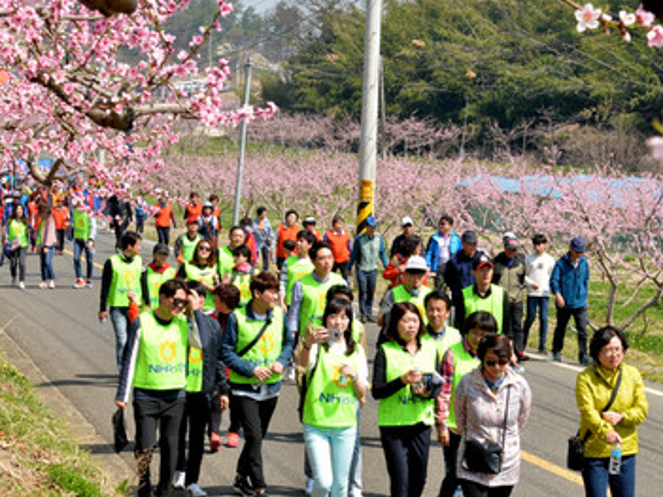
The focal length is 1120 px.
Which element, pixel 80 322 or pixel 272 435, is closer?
pixel 272 435

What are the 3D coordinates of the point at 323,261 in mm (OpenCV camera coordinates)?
(-70, 129, 10840)

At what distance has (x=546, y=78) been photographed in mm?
53735

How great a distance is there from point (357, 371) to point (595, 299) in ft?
68.9

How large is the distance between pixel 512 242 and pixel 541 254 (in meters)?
2.53

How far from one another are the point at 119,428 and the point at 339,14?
6623 centimetres

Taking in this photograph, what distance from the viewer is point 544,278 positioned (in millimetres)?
16846

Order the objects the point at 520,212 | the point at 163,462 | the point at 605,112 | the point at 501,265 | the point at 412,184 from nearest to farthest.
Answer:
the point at 163,462 < the point at 501,265 < the point at 520,212 < the point at 412,184 < the point at 605,112

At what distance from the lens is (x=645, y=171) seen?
4322cm

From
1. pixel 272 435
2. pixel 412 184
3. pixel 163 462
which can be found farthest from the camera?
pixel 412 184

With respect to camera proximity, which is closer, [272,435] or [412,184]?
[272,435]

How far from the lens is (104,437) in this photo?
1099 centimetres

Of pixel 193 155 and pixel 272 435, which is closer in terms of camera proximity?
pixel 272 435

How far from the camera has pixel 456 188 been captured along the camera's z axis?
41973 millimetres

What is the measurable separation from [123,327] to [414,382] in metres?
6.67

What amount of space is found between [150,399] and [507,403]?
119 inches

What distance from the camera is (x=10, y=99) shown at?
15.6 metres

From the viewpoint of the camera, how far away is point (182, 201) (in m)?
59.5

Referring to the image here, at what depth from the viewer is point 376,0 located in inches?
737

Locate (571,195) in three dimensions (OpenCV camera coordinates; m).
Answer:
(5.08, -1.13, 23.40)

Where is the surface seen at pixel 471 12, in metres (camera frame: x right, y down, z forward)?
(7.99, -13.49, 63.79)

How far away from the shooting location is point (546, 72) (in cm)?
5443

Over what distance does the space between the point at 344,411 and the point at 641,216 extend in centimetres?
1549
